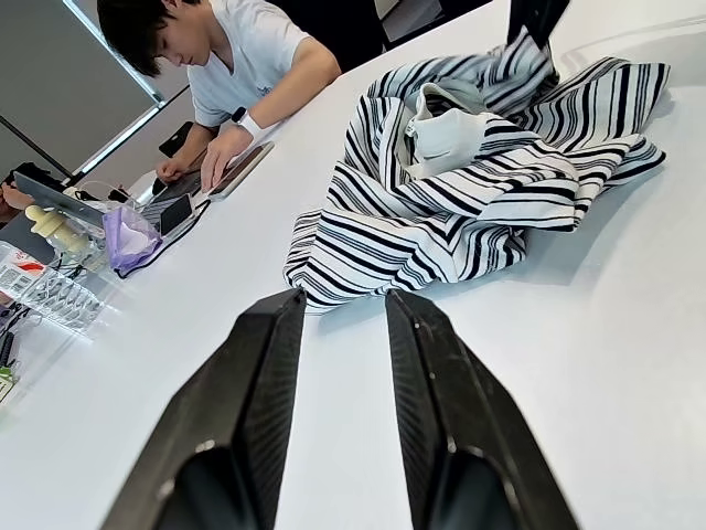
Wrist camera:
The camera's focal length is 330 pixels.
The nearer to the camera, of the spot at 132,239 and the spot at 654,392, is the spot at 654,392.
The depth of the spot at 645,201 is 17.7 centimeters.
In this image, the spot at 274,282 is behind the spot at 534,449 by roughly 26.8 centimeters.
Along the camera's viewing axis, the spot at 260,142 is 75.6 centimeters out.
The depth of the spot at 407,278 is 20.6 centimeters.
